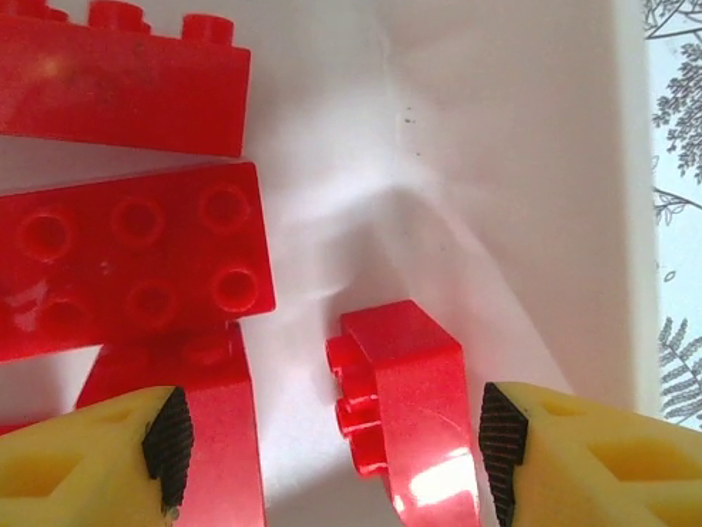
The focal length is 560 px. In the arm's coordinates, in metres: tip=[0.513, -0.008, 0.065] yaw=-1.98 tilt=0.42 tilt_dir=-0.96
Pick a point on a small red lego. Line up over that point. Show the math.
Small red lego: pixel (402, 406)
Where the gripper would land: (293, 328)
Gap right in the picture ≈ 0.018 m
Gap up in the picture ≈ -0.009 m
Picture right, in the arm's axes = (cos(yaw), sin(yaw)) = (cos(-1.98), sin(-1.98)) = (-0.398, -0.917)
Picture up, in the arm's axes = (-sin(yaw), cos(yaw)) = (0.917, -0.398)
Move = gap right * picture right + gap up * picture up = 0.018 * (-0.398, -0.917) + (-0.009) * (0.917, -0.398) = (-0.015, -0.013) m
Goal = tip + move = (0.513, -0.008) + (-0.015, -0.013) = (0.498, -0.021) m
Distance to move = sqrt((-0.015)^2 + (-0.013)^2) = 0.01985 m
Lined up to begin with (within 0.02 m)? 0.01985 < 0.02, so yes
